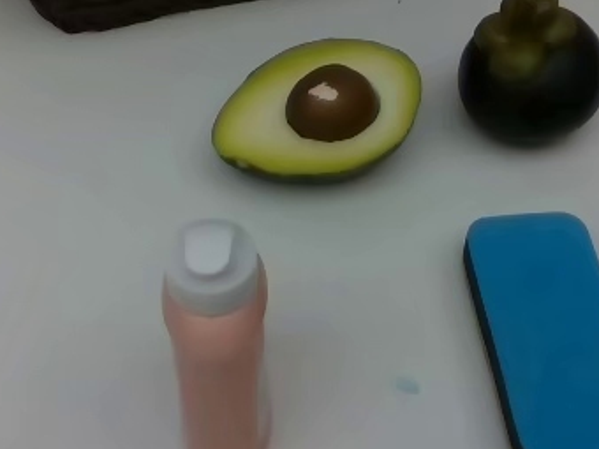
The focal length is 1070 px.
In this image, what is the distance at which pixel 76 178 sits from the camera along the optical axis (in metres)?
0.477

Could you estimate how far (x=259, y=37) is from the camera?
541mm

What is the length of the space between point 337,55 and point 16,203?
0.514ft

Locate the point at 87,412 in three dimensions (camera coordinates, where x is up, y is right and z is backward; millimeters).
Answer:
(-72, -81, -409)

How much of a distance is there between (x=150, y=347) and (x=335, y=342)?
0.075m

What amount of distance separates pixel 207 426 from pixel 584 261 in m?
0.176

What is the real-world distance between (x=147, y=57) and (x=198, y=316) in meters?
0.234

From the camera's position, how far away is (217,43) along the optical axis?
0.539m

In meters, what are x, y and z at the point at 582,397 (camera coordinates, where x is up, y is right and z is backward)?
(-0.065, 0.107, -0.405)

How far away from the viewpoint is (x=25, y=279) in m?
0.443

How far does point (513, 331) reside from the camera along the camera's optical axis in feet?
1.383

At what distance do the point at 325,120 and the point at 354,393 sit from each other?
118mm

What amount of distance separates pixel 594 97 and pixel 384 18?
12.6 centimetres

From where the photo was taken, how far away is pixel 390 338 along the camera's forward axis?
437mm

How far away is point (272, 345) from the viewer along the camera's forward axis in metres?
0.431

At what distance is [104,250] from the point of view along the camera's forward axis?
45.5 cm

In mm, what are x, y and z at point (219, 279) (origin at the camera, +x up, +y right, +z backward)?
(-17, -24, -324)

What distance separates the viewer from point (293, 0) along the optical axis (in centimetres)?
55.9
